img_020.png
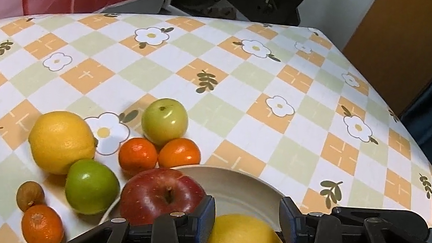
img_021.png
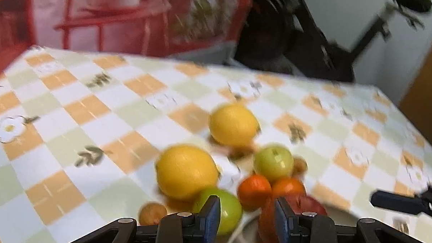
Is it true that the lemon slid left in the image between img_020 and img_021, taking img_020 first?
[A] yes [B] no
B
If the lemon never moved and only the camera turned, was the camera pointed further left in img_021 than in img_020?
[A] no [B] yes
B
